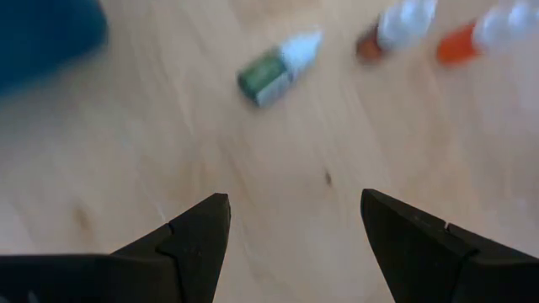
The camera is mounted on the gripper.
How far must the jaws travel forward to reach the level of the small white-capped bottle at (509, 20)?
0.042 metres in the pointing direction.
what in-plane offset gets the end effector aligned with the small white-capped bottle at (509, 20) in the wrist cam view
The move is 0.098 metres to the right and 0.069 metres up.
